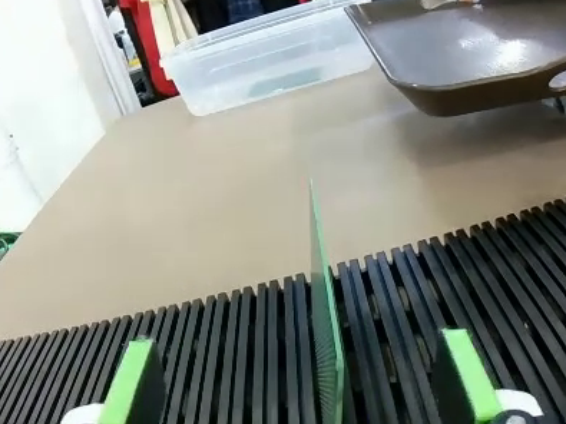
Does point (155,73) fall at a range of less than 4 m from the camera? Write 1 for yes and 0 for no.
1
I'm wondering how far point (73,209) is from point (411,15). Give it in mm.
475 mm
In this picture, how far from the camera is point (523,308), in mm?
218 mm
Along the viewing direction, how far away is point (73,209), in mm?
587 mm
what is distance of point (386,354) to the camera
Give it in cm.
22.6 cm
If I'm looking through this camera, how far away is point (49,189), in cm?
203.5 cm
